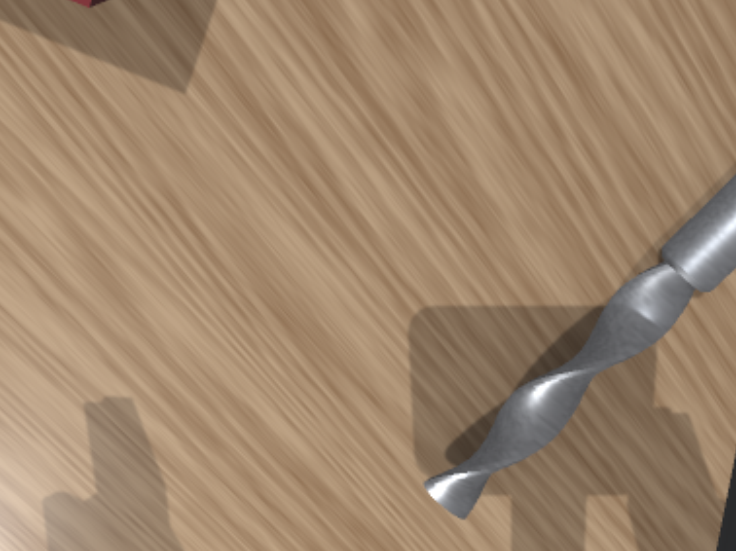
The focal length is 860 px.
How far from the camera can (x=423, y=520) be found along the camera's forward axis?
0.615 feet

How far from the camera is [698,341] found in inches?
6.73

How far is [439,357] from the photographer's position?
171mm

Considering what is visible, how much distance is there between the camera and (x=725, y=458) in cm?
18.2

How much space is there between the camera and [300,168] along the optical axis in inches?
6.10

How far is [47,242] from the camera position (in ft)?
0.524

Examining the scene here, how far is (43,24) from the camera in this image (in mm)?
144

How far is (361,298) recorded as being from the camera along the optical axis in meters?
0.166
